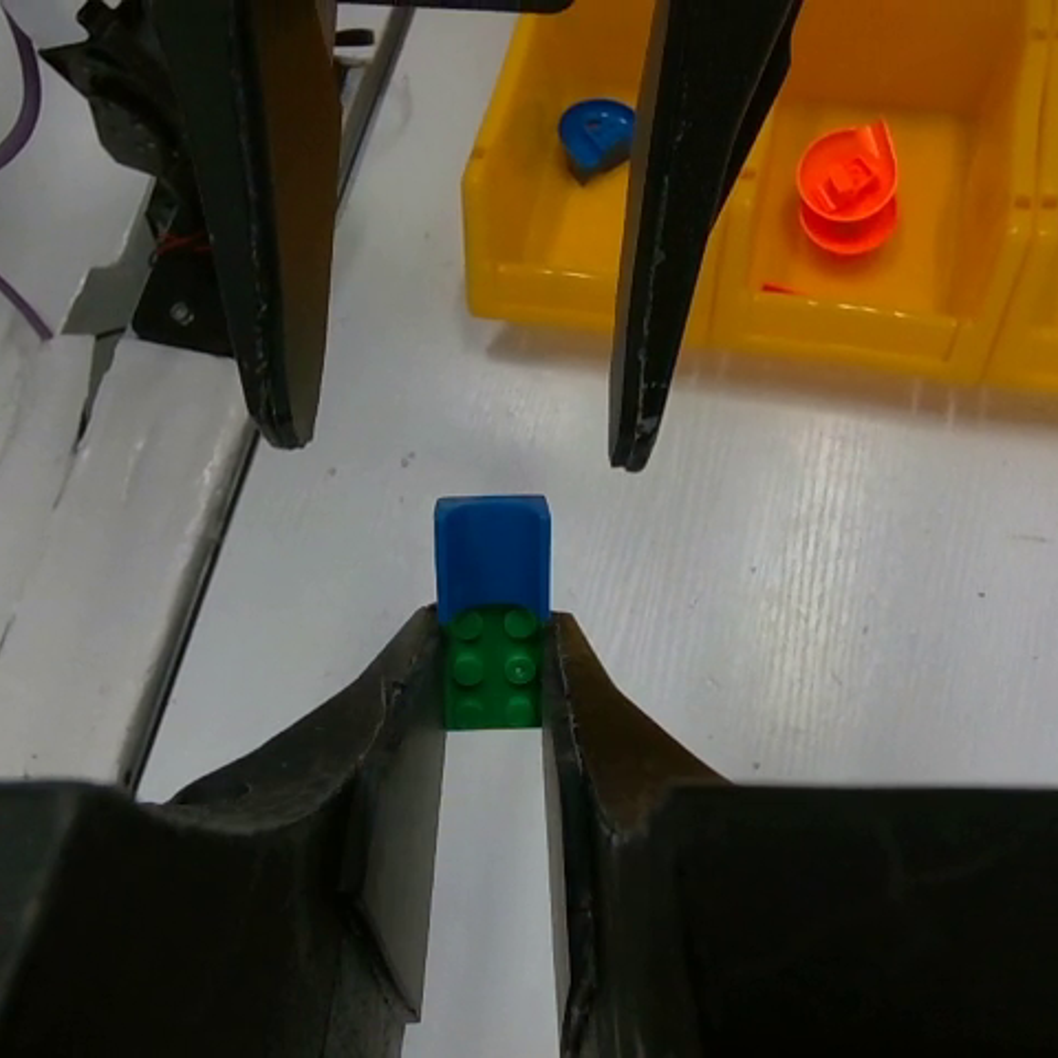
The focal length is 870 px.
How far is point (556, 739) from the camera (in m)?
0.093
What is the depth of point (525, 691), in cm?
10.5
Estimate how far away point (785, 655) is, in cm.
38.8
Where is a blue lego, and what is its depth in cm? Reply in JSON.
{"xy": [492, 538], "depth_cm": 12.3}
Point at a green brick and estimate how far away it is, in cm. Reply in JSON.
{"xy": [492, 640], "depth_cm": 12.6}
